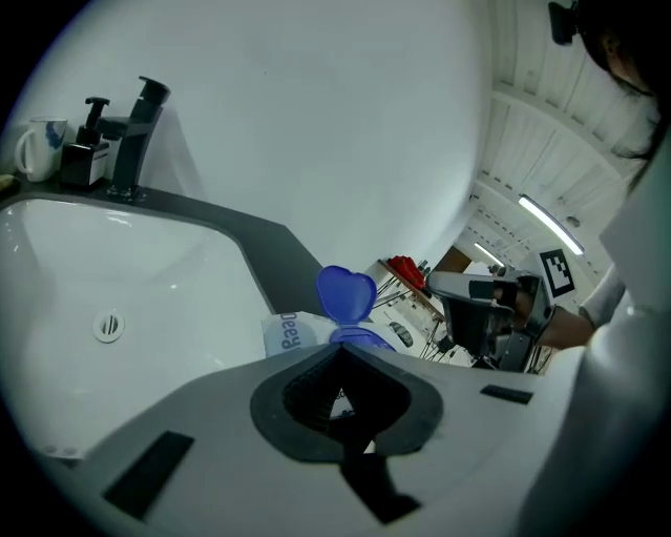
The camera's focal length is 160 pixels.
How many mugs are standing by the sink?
There is one mug by the sink.
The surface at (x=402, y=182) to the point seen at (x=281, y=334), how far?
Around 34.6 inches.
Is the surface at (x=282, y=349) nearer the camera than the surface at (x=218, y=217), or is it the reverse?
The surface at (x=282, y=349) is closer.
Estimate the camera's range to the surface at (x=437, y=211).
I'd say 56.1 inches.
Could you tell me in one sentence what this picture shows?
A wide-angle view from a gripper shows a white sink with a black faucet, a soap bottle and a mug beside it, a white pack with an open blue lid near the sink, and a person at the right in a room with a white beamed ceiling.
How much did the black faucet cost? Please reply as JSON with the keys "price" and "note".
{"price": null, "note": "The photo doesn't show what the faucet cost, so I can't tell."}
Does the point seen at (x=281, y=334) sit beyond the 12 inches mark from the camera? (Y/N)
N
